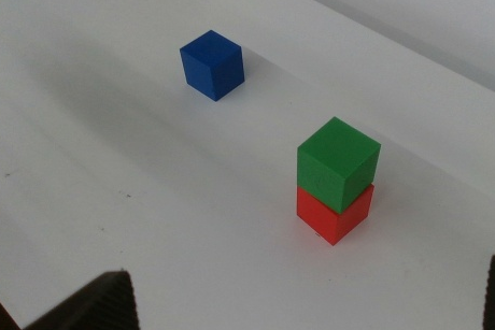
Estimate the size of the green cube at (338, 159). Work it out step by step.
Real size ≈ 6.5 cm
Endpoints: (313, 194), (358, 132)
Size in the image = √((358 - 313)² + (194 - 132)²) = 77 px
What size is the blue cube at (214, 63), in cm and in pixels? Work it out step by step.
Real size ≈ 7.3 cm
Endpoints: (188, 81), (239, 47)
Size in the image = √((239 - 188)² + (81 - 47)²) = 61 px
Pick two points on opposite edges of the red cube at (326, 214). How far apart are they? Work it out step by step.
Real size ≈ 6.5 cm
Endpoints: (299, 216), (368, 213)
Size in the image = √((368 - 299)² + (216 - 213)²) = 69 px
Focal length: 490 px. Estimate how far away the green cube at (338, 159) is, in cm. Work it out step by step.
Depth = focal length × real size / size in the image = 490 × 6.5 / 77 = 41.4 cm
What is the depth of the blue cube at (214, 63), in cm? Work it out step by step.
Depth = focal length × real size / size in the image = 490 × 7.3 / 61 = 58.6 cm
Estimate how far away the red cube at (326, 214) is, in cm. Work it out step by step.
Depth = focal length × real size / size in the image = 490 × 6.5 / 69 = 46.2 cm
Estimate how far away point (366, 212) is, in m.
0.458
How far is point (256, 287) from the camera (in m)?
0.423
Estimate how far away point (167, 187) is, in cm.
48.7
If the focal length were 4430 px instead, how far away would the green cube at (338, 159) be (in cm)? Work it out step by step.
Depth = focal length × real size / size in the image = 4430 × 6.5 / 77 = 374.0 cm
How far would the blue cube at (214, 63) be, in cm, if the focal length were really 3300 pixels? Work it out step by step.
Depth = focal length × real size / size in the image = 3300 × 7.3 / 61 = 394.9 cm
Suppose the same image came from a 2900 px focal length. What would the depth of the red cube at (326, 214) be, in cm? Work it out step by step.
Depth = focal length × real size / size in the image = 2900 × 6.5 / 69 = 273.2 cm
